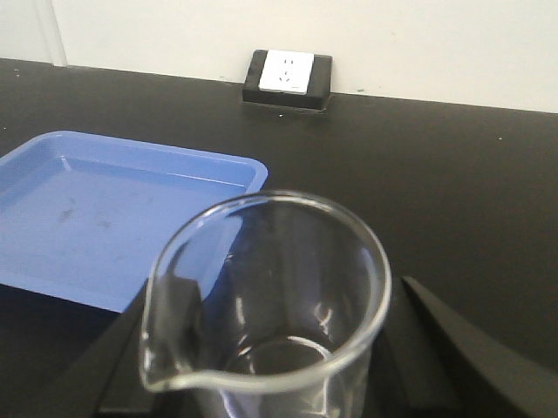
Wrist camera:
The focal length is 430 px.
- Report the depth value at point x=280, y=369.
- around 11.6 centimeters
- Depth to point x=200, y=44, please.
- around 84.2 centimeters
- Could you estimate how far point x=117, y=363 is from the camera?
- around 8.1 centimeters
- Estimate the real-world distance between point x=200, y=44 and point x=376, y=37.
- around 33.4 centimeters
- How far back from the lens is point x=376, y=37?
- around 75.9 centimeters
